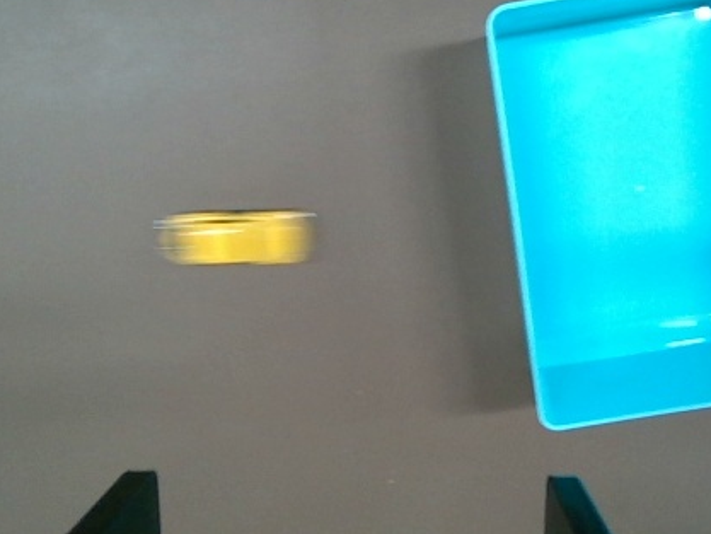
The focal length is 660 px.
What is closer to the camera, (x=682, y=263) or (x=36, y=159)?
(x=682, y=263)

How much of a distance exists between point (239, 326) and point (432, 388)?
190mm

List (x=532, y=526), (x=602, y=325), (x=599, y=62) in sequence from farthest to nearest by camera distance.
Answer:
1. (x=532, y=526)
2. (x=602, y=325)
3. (x=599, y=62)

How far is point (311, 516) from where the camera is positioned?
666 millimetres

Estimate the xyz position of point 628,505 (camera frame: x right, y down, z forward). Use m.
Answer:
(0.267, 0.234, 0.630)

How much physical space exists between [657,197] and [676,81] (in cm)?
10.0

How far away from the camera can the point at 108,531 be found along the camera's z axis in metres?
0.128

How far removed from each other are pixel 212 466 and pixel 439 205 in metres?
0.340

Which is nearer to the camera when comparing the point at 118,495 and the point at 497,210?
the point at 118,495

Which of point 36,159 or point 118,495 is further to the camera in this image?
point 36,159

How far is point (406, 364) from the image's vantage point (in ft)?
2.038

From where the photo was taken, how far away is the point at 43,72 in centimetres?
59.4

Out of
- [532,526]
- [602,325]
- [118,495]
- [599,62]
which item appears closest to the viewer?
[118,495]

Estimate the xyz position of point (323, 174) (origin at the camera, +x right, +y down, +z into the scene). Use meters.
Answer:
(-0.028, -0.082, 0.589)

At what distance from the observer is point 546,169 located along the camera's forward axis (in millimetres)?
567

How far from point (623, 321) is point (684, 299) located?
0.192ft

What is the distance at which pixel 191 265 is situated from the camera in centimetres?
62.0

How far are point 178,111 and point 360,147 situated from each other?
0.538 feet

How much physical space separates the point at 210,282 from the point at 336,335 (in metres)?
0.126

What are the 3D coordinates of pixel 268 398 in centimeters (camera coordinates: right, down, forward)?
(-8.2, 12.5, 64.2)

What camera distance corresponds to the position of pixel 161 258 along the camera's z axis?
2.040ft

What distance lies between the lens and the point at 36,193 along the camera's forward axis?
2.032 feet

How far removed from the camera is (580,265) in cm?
58.3
